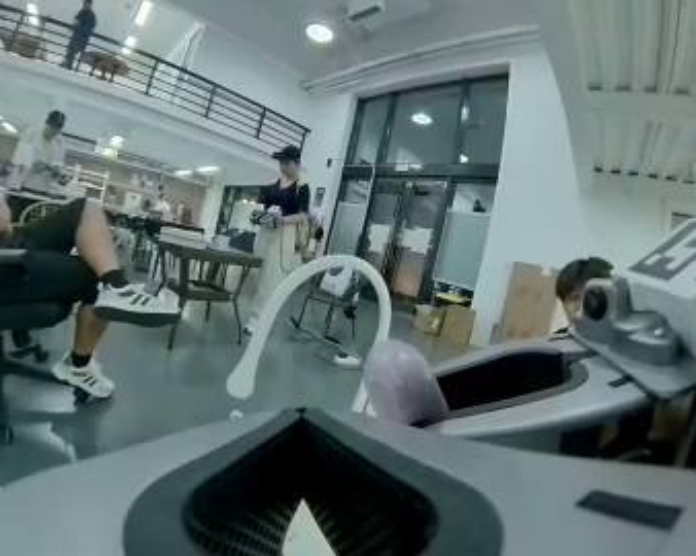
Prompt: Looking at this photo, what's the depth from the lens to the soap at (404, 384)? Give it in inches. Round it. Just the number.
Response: 5

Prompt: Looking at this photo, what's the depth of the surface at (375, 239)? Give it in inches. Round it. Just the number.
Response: 226

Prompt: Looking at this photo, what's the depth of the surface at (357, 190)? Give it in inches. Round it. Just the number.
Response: 238

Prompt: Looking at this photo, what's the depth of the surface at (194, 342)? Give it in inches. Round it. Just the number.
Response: 73

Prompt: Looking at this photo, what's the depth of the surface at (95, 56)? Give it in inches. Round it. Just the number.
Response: 130

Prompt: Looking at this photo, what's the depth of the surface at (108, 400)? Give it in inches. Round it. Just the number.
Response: 40

